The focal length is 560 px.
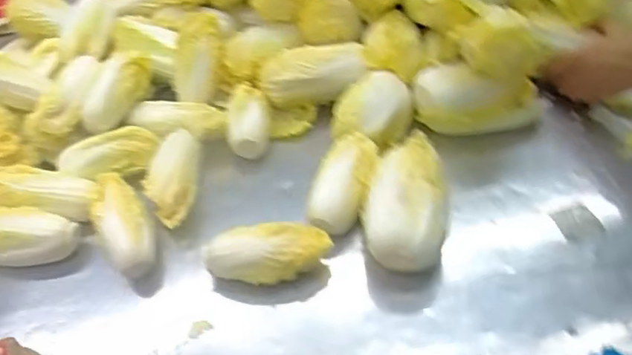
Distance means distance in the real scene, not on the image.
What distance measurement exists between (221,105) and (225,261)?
0.812 ft

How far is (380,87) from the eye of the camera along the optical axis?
0.645 metres

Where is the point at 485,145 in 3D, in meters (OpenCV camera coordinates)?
(0.194, -0.036, 0.638)

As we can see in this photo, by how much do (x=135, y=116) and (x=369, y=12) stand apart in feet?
1.037

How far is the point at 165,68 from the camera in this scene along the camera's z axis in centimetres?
72.0

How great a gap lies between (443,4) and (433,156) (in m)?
0.196

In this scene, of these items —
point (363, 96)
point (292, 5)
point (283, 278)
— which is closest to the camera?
point (283, 278)

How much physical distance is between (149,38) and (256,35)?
0.465 feet

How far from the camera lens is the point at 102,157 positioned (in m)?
0.615

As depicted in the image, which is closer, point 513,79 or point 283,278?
point 283,278

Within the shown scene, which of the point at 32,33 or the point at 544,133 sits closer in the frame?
the point at 544,133

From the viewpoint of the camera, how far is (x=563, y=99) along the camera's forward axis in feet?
2.262

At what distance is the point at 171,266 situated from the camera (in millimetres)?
551

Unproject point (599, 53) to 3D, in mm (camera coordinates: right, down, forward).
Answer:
(319, -140, 628)

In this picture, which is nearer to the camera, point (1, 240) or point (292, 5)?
point (1, 240)

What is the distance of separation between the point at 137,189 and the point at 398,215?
27.5 cm

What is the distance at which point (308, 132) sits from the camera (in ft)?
2.230

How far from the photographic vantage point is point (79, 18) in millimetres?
732

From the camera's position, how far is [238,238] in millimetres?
519

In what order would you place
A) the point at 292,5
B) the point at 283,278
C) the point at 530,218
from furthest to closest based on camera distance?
the point at 292,5 > the point at 530,218 > the point at 283,278

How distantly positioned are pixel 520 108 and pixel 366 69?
18.6cm

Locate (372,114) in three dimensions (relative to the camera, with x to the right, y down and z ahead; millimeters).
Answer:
(62, -69, 617)

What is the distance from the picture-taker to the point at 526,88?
657mm
